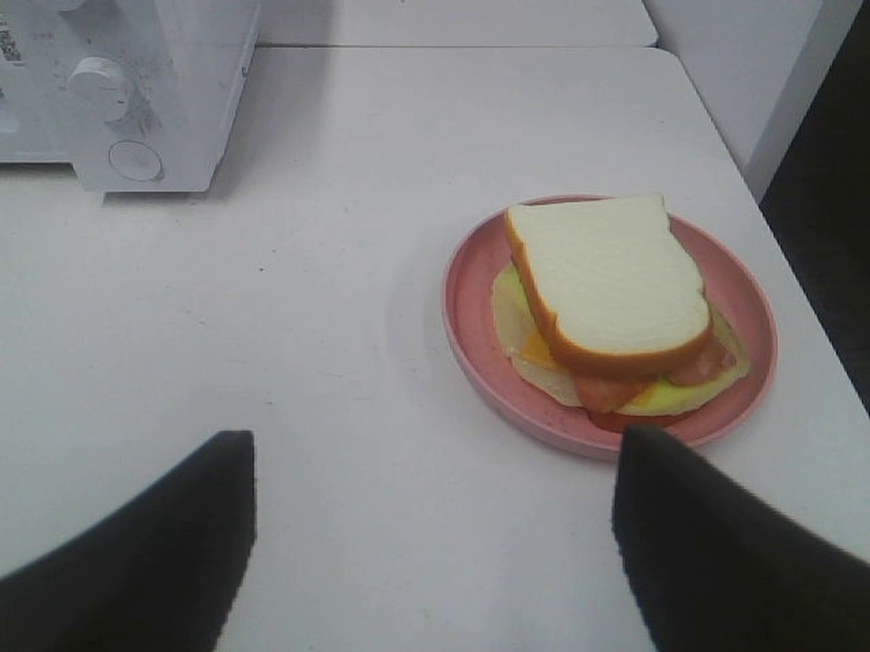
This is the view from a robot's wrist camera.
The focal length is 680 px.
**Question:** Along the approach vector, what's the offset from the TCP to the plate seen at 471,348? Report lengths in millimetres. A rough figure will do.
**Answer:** The plate seen at 471,348 is 287 mm ahead.

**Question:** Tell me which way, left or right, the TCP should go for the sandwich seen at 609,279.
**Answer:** That's right.

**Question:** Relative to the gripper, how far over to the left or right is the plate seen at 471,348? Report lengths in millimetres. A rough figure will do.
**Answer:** 28 mm right, roughly.

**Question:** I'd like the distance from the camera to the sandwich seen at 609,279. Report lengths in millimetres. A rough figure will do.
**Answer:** It's 411 mm away.

